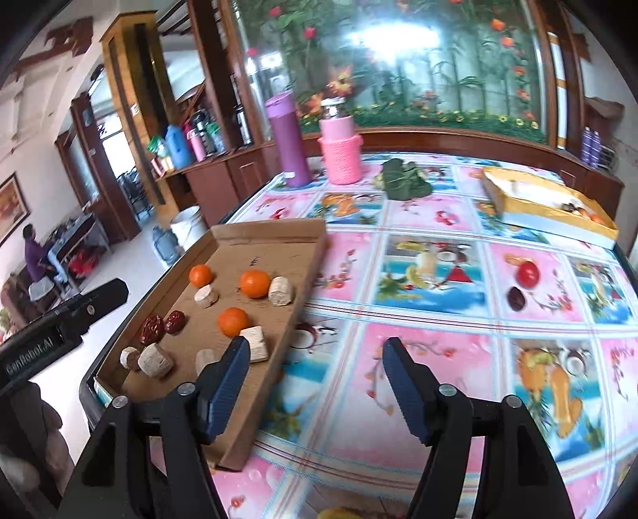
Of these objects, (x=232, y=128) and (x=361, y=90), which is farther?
(x=232, y=128)

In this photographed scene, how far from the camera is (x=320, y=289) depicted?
10.76 inches

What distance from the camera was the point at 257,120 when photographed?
128.1cm

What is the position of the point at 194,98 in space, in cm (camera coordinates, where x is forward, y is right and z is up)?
(142.5, -98.1, 144.0)

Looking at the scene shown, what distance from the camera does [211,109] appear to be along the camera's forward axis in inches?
49.61

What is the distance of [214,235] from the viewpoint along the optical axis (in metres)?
0.38

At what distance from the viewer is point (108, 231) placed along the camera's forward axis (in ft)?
9.22

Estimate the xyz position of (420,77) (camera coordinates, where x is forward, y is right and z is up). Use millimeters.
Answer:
(880, 554, 1038)

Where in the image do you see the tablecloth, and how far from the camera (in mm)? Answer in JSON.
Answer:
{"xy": [439, 351], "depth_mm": 185}

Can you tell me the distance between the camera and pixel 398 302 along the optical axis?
236 millimetres

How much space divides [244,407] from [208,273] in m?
0.19

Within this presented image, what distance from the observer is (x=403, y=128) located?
104.5cm

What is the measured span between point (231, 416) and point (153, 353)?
10.4cm

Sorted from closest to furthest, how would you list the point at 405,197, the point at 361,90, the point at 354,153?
the point at 405,197
the point at 354,153
the point at 361,90

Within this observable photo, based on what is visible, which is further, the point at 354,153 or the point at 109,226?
the point at 109,226

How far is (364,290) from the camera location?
259 mm

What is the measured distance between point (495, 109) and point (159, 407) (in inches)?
62.38

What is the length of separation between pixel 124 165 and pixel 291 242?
14.897ft
